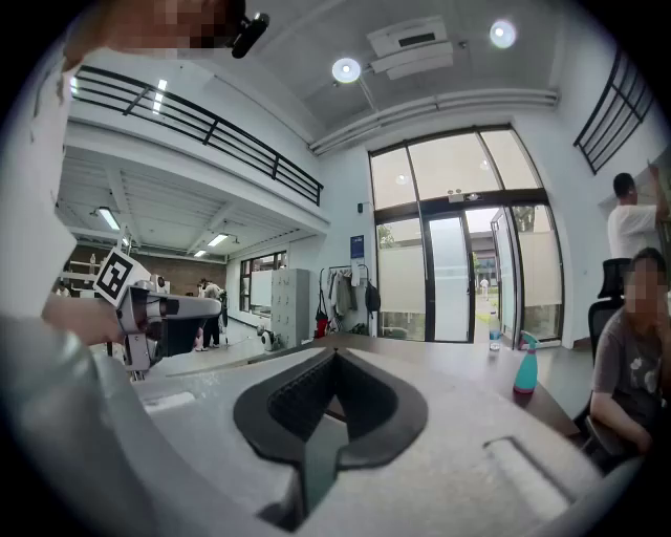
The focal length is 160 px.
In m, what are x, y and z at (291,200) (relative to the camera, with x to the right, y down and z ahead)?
(-0.728, -1.166, 2.478)

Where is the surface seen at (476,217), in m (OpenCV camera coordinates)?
(2.489, -0.948, 2.215)

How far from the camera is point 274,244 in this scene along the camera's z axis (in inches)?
170.58

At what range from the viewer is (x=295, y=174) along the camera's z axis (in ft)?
9.438

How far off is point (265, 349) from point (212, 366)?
119.6 cm

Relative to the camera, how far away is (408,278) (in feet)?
8.959

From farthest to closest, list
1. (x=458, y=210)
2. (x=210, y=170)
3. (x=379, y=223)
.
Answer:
(x=379, y=223)
(x=458, y=210)
(x=210, y=170)

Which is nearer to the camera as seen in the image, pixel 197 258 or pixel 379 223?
pixel 379 223

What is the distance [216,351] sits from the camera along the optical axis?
2.663m

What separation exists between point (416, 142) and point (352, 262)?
307.1cm

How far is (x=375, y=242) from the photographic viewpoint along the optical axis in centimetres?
303.9

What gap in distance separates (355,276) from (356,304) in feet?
1.862

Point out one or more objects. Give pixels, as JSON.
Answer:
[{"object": "spray bottle", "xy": [524, 370]}]

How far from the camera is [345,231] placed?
3.174 meters

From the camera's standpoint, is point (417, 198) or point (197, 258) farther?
point (197, 258)

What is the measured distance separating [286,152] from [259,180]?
1.493m

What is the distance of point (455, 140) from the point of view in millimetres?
2296

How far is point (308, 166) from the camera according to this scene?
340.2 centimetres
